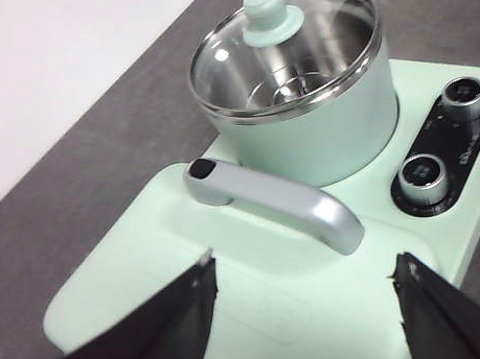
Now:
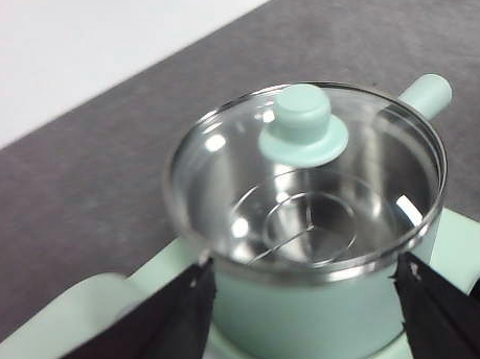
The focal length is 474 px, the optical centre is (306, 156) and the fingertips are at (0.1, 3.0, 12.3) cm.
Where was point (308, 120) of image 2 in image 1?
[269, 9]
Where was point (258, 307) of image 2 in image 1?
[272, 141]
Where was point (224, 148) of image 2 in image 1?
[229, 58]
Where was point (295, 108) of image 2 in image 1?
[257, 3]
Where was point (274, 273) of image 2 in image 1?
[274, 113]
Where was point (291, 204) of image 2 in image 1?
[288, 86]
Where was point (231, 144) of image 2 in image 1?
[233, 54]
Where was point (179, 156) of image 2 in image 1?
[195, 66]
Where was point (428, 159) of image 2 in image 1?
[368, 16]
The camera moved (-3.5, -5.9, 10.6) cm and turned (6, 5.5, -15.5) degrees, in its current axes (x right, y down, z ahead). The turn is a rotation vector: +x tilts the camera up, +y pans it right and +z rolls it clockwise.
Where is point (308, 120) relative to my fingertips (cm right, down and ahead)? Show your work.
In image 1: (269, 9)
Lens distortion: small
With the camera's turn undone = (269, 9) rotated by (-6, -5.5, 15.5) degrees = (258, 50)
Disparity in y = 50 − 120 = -70 px
Pixels from centre = 50 − 156 = -106 px
Depth = (focal length × move down − pixels from centre × move ahead) / disparity = (474 × (-5.9) − (-106) × 10.6) / (-70) = (-2796.6 − (-1123.6)) / (-70) = -1673 / (-70) = 23.9 cm
Right of the camera = (x − centre x) × depth / focal length = (308 − 306) × 23.9 / 474 = 0.1 cm
Down from the camera = (y − centre y) × depth / focal length = (120 − 156) × 23.9 / 474 = -1.8 cm
Offset = (right, down, depth) − fingertips = (0.1, -1.8, 23.9) − (0.1, 3.0, 12.3) = (0.0, -4.8, 11.6) cm
Is that point where the fingertips would close? no
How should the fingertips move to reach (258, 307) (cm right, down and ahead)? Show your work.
In image 1: (272, 141)
Lens distortion: small
With the camera's turn undone = (272, 141) rotated by (-6, -5.5, 15.5) degrees = (225, 175)
Disparity in y = 175 − 307 = -132 px
Pixels from centre = 175 − 156 = 19 px
Depth = (focal length × move down − pixels from centre × move ahead) / disparity = (474 × (-5.9) − 19 × 10.6) / (-132) = (-2796.6 − 201.4) / (-132) = -2998 / (-132) = 22.7 cm
Right of the camera = (x − centre x) × depth / focal length = (258 − 306) × 22.7 / 474 = -2.3 cm
Down from the camera = (y − centre y) × depth / focal length = (307 − 156) × 22.7 / 474 = 7.2 cm
Offset = (right, down, depth) − fingertips = (-2.3, 7.2, 22.7) − (0.1, 3.0, 12.3) = (-2.4, 4.2, 10.4) cm
Is that point where the fingertips would close? no
